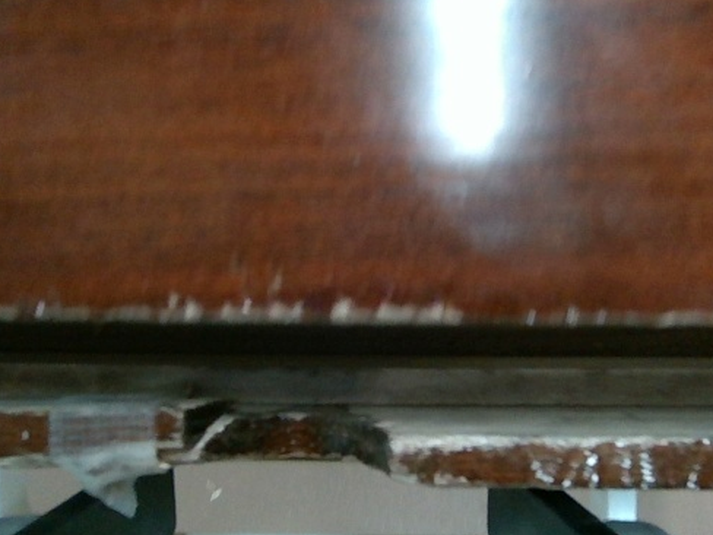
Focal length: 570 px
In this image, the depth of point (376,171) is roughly 92 millimeters.
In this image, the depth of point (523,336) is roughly 103 millimeters.
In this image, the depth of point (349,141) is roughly 92 millimeters.
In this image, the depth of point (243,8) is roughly 95 millimeters.
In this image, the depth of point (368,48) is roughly 94 millimeters.
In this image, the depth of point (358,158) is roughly 92 millimeters.
